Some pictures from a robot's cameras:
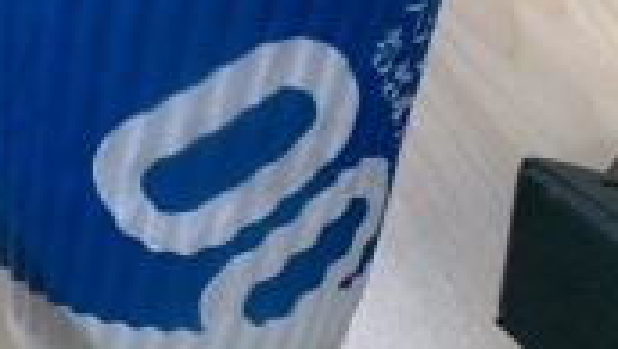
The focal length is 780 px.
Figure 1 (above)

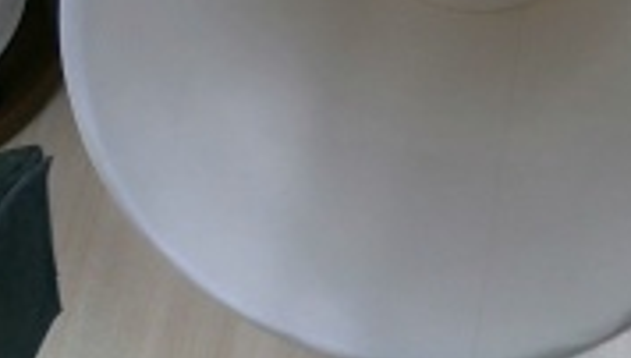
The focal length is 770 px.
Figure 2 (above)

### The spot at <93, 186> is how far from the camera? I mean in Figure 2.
Estimated at 19.5 cm.

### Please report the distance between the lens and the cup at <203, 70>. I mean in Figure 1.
It's roughly 8.0 cm from the lens.

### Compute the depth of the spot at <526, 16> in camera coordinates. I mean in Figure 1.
Looks like 23.2 cm.

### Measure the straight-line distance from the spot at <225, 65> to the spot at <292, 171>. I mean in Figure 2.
I'd say 1.9 cm.

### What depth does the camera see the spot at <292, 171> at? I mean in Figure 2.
11.6 cm.

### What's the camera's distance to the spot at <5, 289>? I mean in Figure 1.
Approximately 8.9 cm.

